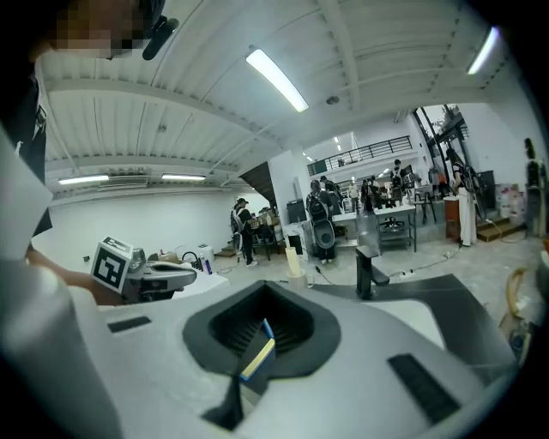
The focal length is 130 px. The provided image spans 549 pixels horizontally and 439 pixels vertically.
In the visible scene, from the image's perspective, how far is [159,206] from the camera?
10.276ft

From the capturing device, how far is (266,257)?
3.338 m

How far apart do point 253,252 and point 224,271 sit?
3.989 ft

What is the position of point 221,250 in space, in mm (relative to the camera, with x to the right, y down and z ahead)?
(-1702, 1201, 4516)

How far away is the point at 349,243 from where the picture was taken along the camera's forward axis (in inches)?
86.75

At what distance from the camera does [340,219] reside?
7.046 ft

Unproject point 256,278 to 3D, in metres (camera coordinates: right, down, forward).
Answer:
(-0.214, 1.142, 2.315)

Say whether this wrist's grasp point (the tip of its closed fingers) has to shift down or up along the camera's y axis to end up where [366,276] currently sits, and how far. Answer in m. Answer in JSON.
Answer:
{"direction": "down", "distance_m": 0.142}

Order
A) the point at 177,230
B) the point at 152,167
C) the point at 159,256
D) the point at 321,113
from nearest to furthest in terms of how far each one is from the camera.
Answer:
the point at 321,113 → the point at 152,167 → the point at 159,256 → the point at 177,230

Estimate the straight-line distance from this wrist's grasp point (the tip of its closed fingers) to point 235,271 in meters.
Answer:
3.071

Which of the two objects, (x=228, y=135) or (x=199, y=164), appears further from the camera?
(x=199, y=164)

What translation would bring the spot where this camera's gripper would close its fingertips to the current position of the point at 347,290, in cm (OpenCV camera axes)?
(32.0, 23.2, 31.7)

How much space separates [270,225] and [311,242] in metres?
1.143

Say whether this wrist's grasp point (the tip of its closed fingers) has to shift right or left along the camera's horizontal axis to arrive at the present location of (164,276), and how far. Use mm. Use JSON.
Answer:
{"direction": "left", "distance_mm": 178}

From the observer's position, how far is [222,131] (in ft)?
6.927

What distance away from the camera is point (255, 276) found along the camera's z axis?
238.7cm

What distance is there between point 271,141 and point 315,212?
70.68 inches

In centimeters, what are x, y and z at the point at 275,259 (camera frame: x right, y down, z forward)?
(18.3, 100.3, 304.5)

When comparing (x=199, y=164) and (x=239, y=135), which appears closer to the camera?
(x=239, y=135)

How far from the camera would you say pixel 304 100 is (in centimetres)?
136.1

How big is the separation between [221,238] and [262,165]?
293.4 centimetres

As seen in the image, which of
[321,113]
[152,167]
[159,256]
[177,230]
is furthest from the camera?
[177,230]

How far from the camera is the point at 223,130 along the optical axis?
209.5cm

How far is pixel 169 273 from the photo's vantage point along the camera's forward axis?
0.198m

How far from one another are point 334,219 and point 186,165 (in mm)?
3397

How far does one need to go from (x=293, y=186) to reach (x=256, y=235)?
1975 mm

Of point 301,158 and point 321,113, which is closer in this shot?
point 321,113
